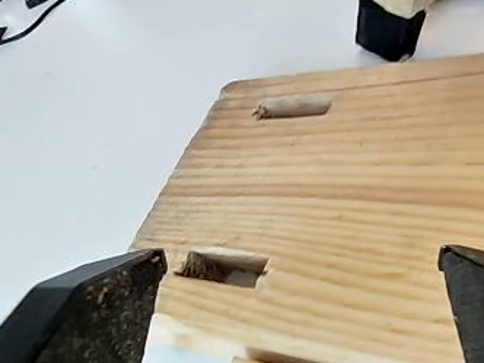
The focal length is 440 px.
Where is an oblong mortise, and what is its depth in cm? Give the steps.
Position in the image: (315, 104)
Opposite edges: (253, 109), (331, 104)
Size in pixels = sqrt((331 - 253)^2 + (109 - 104)^2) = 78 px
Actual size: about 4.1 cm
Distance = focal length * actual size / size in pixels = 440 * 4.1 / 78 = 23.1 cm
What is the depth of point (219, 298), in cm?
16.3
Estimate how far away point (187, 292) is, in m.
0.169
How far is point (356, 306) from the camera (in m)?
0.142
